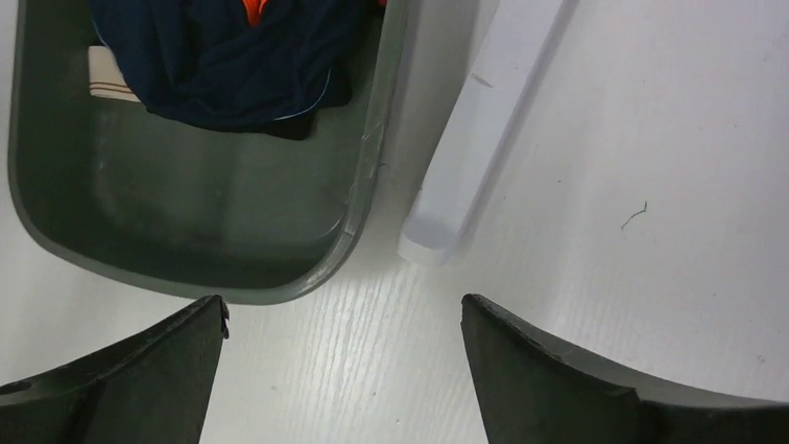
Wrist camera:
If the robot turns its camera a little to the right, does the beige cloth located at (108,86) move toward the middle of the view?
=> No.
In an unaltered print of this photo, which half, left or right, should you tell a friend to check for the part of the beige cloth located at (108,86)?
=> Left.
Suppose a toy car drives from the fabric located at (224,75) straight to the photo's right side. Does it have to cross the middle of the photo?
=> Yes.
